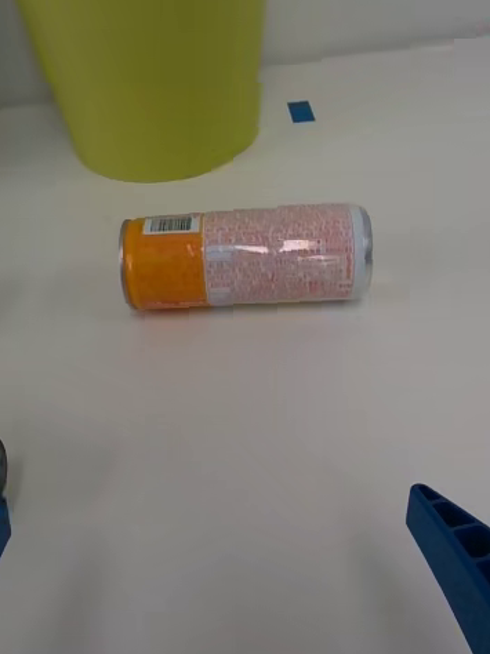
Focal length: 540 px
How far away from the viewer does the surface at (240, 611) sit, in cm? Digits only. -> 20.8
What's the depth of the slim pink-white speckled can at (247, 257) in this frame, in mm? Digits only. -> 286
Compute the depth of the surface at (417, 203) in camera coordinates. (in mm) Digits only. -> 384
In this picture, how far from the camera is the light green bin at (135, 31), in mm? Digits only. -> 338
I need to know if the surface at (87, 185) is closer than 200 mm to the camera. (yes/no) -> no
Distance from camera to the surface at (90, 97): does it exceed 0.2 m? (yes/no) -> yes
